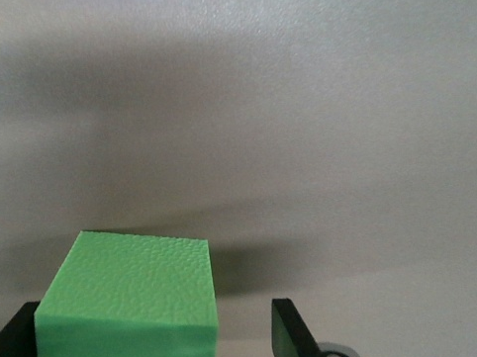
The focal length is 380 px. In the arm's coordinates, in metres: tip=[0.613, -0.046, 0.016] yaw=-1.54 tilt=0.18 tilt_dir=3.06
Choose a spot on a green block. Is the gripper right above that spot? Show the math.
Green block: at (127, 321)
Spot straight below the gripper: (160, 305)
Error right in the image ≈ -0.007 m
Error up in the image ≈ 0.021 m, ignoring height (the point only appears below the landing spot because of the viewpoint)
Image right, in the arm's axes = (cos(yaw), sin(yaw)) = (cos(-1.54), sin(-1.54)) = (0.031, -1.000)
Image up, in the arm's axes = (-sin(yaw), cos(yaw)) = (1.000, 0.031)
Move = error right × image right + error up × image up = -0.007 × (0.031, -1.000) + 0.021 × (1.000, 0.031) = (0.021, 0.008) m
New position = tip + move = (0.613, -0.046) + (0.021, 0.008) = (0.634, -0.038) m
Length of the move = √(0.021² + 0.008²) = 0.022 m
Lined up (within 0.02 m)? 0.022 ≥ 0.02, so no
